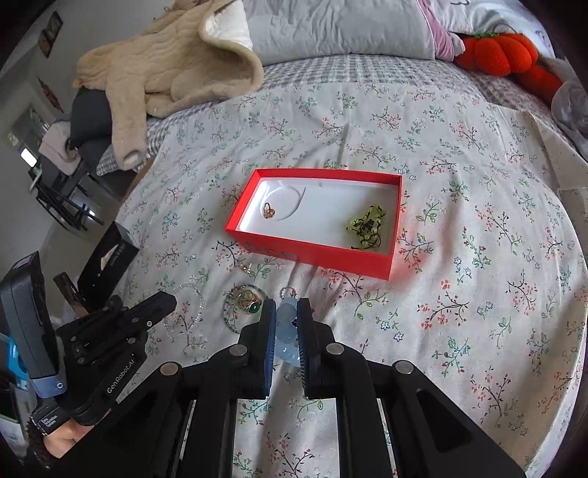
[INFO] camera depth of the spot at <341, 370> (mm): 67
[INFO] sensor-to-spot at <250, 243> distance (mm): 261
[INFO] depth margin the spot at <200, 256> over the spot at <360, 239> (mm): 103
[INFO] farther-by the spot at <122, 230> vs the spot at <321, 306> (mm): 156
